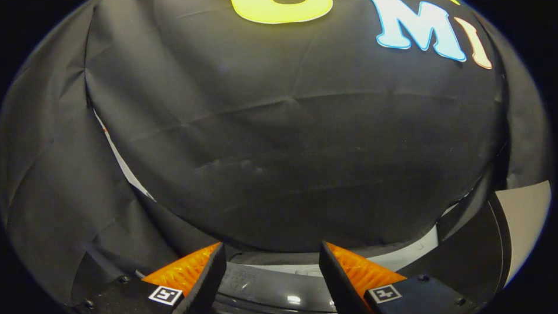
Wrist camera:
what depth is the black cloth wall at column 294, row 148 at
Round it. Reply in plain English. Along the camera's viewing axis, the black cloth wall at column 294, row 148 is 60 cm out.
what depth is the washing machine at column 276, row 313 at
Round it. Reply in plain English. Along the camera's viewing axis, the washing machine at column 276, row 313 is 20 cm out.
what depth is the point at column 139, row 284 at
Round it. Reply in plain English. Along the camera's viewing axis, the point at column 139, row 284 is 5 cm out.
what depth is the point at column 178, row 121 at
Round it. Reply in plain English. Along the camera's viewing axis, the point at column 178, row 121 is 50 cm out.
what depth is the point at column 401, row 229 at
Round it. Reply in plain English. Along the camera's viewing axis, the point at column 401, row 229 is 79 cm out.
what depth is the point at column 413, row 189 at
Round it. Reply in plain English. Along the camera's viewing axis, the point at column 413, row 189 is 66 cm out.
